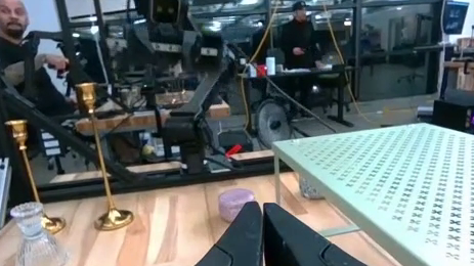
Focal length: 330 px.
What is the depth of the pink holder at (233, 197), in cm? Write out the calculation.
True size ≈ 5.8 cm
Edges: (220, 213), (246, 189)
Size in pixels = sqrt((246 - 220)^2 + (213 - 189)^2) = 35 px
Depth = focal length * true size / size in pixels = 330 * 5.8 / 35 = 54.7 cm
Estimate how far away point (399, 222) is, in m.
0.219
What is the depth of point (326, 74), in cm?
421.3
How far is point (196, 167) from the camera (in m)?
0.727
